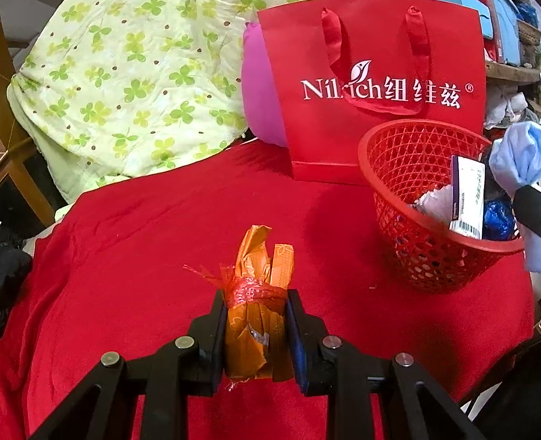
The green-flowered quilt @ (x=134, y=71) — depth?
735mm
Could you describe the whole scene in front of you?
Your black gripper is over a surface covered in red cloth, with a crinkled orange wrapped item at its fingers. A basket holding assorted items is on the right, and a large shopping bag stands behind it. Pale fabric with a green and yellow leafy pattern is at the back left.
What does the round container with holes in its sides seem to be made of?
It seems to be made of plastic.
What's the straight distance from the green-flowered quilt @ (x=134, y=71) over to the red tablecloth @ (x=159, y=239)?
757mm
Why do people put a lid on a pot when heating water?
A lid traps heat, so the water boils faster.
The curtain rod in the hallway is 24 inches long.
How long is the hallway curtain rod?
24 inches
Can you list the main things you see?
Shopping bag, basket, orange wrapped item, patterned fabric, red cloth
